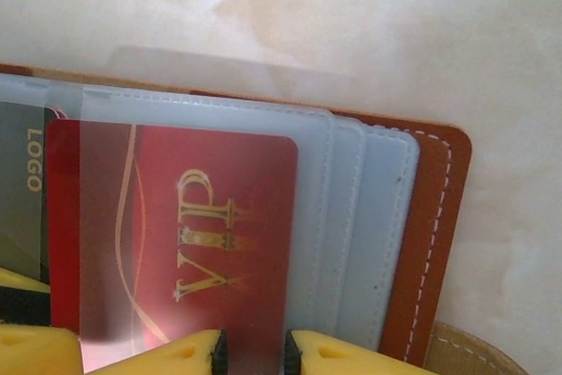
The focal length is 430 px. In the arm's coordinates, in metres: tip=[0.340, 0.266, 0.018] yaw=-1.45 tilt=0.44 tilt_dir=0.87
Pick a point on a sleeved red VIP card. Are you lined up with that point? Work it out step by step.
Sleeved red VIP card: pixel (171, 217)
Spot straight below the gripper: (257, 350)
Error right in the picture ≈ -0.018 m
Error up in the picture ≈ 0.029 m
Picture right, in the arm's axes = (cos(yaw), sin(yaw)) = (cos(-1.45), sin(-1.45)) = (0.121, -0.993)
Picture up, in the arm's axes = (-sin(yaw), cos(yaw)) = (0.993, 0.121)
Move = error right × picture right + error up × picture up = -0.018 × (0.121, -0.993) + 0.029 × (0.993, 0.121) = (0.027, 0.021) m
Target = tip + move = (0.340, 0.266) + (0.027, 0.021) = (0.367, 0.287) m
Distance to move = √(0.027² + 0.021²) = 0.034 m
Lined up (within 0.02 m)? 0.034 ≥ 0.02, so no
